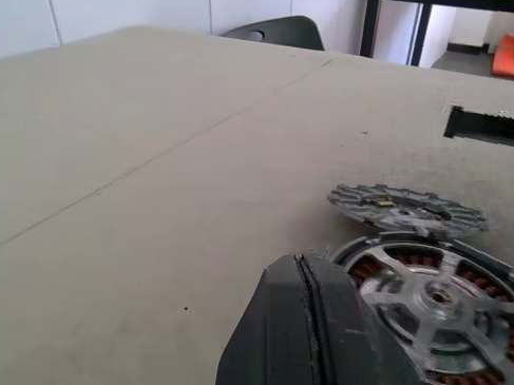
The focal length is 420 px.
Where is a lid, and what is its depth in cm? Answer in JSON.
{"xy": [407, 206], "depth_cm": 24.1}
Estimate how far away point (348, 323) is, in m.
0.068
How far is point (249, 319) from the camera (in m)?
0.077
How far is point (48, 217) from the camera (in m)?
0.259
